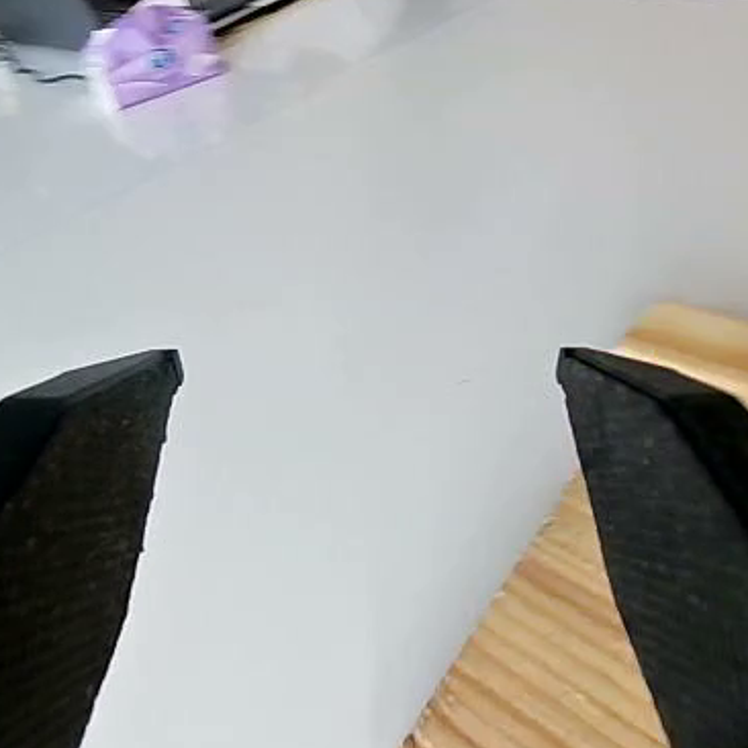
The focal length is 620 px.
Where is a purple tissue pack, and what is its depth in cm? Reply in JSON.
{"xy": [160, 50], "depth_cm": 60.9}
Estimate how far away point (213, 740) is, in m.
0.195
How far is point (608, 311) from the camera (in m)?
0.303
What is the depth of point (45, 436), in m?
0.065
